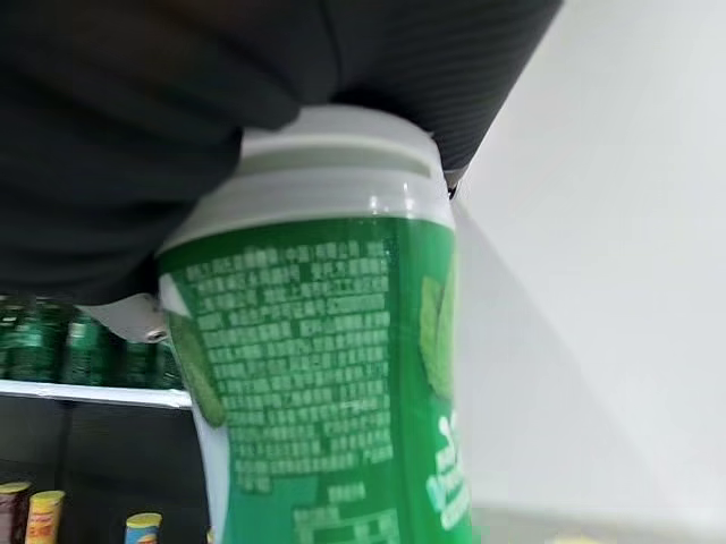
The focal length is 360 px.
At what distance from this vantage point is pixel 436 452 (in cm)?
7.5

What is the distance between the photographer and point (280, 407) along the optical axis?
6.6 cm

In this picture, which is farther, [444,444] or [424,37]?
[444,444]

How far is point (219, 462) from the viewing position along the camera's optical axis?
0.069 metres

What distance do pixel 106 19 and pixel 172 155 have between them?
0.017 m

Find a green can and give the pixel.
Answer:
(330,374)

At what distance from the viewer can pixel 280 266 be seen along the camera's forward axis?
0.062 m

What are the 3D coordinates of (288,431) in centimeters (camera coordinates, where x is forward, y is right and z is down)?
(6.6, -1.0, 2.6)

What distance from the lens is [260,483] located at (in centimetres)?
6.5

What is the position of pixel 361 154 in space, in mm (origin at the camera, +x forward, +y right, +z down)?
(63, 3, -24)

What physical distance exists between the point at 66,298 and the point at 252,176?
0.166 ft

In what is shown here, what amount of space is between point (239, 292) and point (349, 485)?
1.62 inches

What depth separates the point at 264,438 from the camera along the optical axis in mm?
66

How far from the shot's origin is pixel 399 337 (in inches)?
2.73

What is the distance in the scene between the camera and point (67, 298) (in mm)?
74

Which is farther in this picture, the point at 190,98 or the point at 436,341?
the point at 436,341
